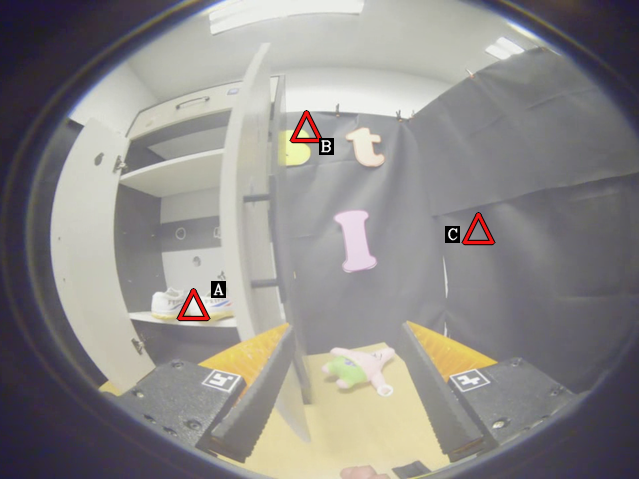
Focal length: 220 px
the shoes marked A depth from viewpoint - 401 millimeters
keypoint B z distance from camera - 1048 millimeters
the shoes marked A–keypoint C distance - 1047 millimeters
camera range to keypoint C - 733 millimeters
